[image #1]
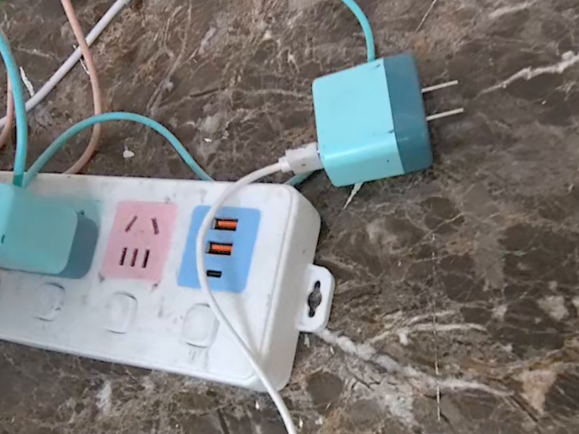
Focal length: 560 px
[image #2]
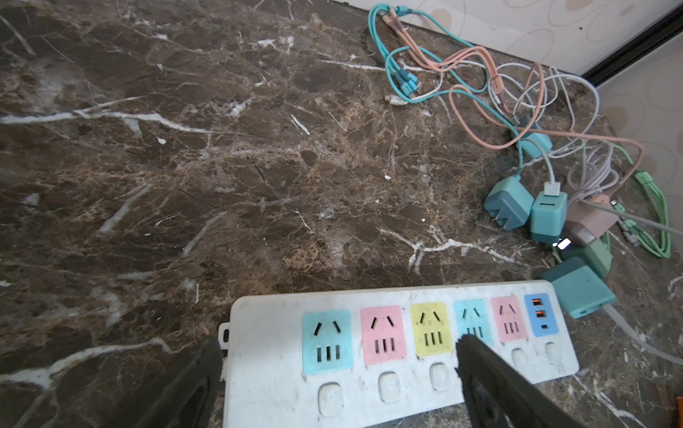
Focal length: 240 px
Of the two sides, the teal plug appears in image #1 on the left.
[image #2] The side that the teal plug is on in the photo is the right.
